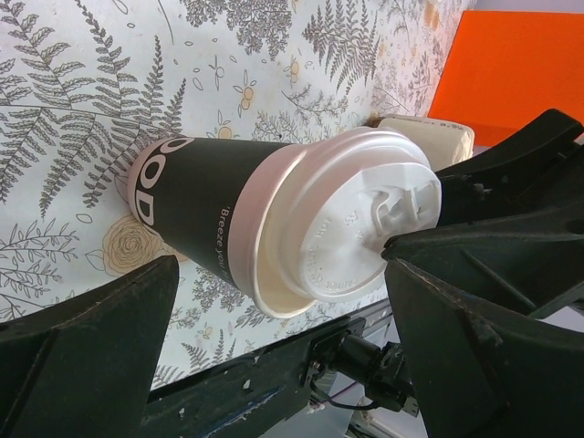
Input: how wide the lid at <368, 189> is?
A) 2 cm
B) 8 cm
C) 3 cm
D) 5 cm
Output: B) 8 cm
Input: Can you tell how far the lid at <368, 189> is from the camera?
A) 14 cm
B) 56 cm
C) 28 cm
Output: A) 14 cm
